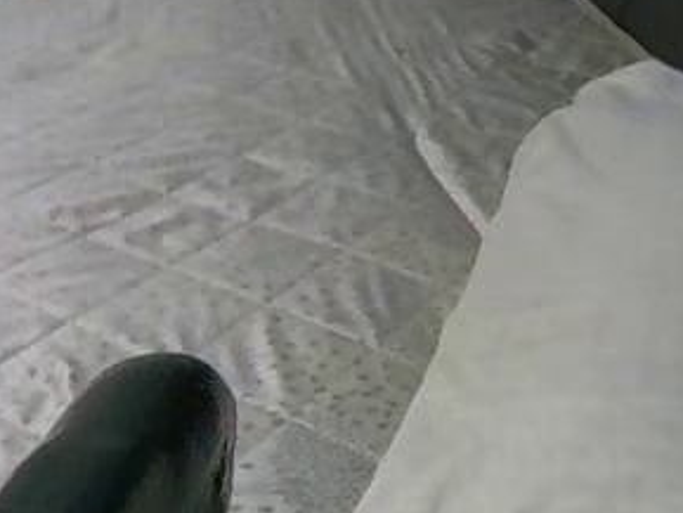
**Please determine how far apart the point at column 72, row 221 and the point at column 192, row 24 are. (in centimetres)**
45.5 centimetres.

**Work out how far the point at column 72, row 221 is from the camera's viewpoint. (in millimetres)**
844 millimetres.

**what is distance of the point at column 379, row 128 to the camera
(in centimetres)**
97.3 centimetres.

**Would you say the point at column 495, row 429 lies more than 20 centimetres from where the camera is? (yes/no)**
Yes.

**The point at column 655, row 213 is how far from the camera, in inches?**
20.7 inches.

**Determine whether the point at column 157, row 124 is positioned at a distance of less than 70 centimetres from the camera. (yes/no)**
No.

